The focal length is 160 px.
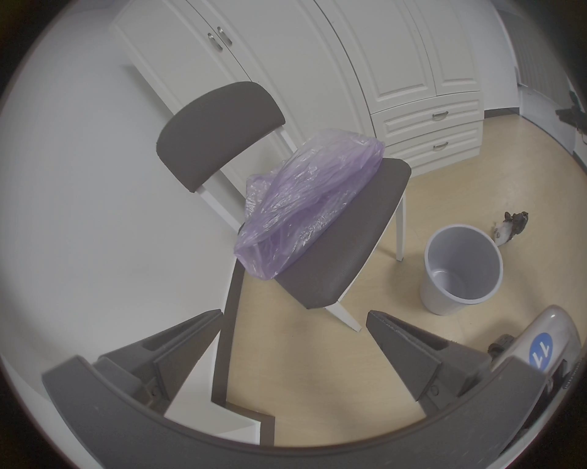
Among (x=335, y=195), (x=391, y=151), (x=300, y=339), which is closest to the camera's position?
(x=335, y=195)

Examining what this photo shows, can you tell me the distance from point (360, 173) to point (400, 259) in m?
0.472

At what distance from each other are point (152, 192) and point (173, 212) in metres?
0.147

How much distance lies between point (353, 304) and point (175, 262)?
0.805 meters

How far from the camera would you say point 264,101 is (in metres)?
0.404

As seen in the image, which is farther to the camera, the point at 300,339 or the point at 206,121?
the point at 300,339

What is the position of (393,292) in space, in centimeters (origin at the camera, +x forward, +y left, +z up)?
(51.9, -38.3, -21.9)

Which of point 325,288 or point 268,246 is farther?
point 268,246

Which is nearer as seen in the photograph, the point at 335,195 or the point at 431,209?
the point at 335,195

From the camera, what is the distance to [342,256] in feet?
0.780

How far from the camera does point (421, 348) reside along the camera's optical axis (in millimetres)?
43

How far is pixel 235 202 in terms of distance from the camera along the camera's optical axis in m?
1.141

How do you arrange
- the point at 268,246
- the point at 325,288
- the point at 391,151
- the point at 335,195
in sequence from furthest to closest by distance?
the point at 391,151, the point at 335,195, the point at 268,246, the point at 325,288

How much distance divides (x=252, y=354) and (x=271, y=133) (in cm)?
103.8

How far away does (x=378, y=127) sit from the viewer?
604 millimetres

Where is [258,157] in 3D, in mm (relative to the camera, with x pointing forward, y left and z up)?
(742, 173, 394)

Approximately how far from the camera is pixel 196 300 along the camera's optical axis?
66.2cm

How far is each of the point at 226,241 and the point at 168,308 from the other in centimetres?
53.8

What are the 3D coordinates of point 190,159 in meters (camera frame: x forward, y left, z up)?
(0.339, 0.262, 0.195)

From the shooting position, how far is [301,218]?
0.264m

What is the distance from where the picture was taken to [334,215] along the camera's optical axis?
0.276m

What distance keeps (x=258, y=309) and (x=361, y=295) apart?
0.516 meters

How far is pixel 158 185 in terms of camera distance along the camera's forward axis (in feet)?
2.096
